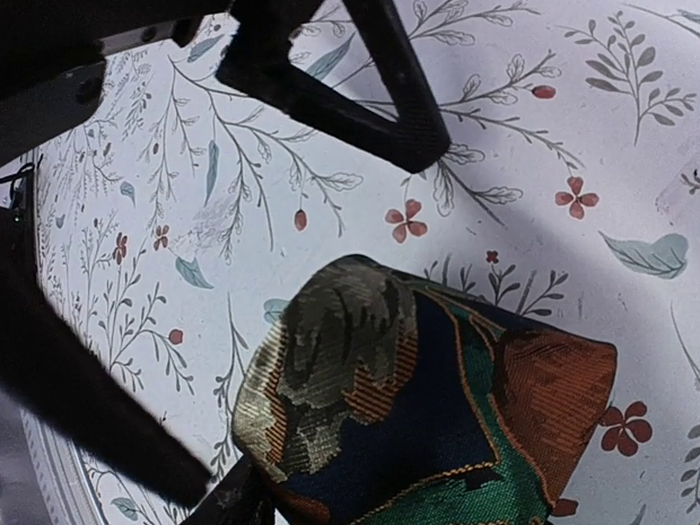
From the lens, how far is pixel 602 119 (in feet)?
0.322

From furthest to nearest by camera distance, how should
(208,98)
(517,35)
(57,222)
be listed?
1. (57,222)
2. (208,98)
3. (517,35)

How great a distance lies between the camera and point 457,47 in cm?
12.6

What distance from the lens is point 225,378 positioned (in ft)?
0.487

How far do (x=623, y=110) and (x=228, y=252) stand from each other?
0.523 feet

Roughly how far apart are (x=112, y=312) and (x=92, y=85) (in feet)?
0.553

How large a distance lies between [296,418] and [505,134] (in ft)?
0.338

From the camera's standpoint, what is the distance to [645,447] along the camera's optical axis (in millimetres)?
77

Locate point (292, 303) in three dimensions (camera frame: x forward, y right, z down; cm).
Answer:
(7.3, -1.1, 0.8)

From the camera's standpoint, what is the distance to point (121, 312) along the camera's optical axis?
19.5 cm

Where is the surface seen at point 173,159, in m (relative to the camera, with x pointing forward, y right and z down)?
(0.195, -0.099, -0.057)

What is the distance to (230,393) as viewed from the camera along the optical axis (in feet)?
0.479

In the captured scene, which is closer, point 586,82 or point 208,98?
point 586,82

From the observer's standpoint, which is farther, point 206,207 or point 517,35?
point 206,207

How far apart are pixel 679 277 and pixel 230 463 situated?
173mm

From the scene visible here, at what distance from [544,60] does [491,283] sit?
81 mm

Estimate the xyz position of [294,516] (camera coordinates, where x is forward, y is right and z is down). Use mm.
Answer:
(65, -11, 51)

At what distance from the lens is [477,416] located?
0.181ft

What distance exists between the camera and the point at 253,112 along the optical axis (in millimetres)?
170

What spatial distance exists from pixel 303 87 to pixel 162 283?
4.95 inches

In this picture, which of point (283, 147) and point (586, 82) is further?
point (283, 147)

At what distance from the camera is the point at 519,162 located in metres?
0.109

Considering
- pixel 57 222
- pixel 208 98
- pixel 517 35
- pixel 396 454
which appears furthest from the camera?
pixel 57 222
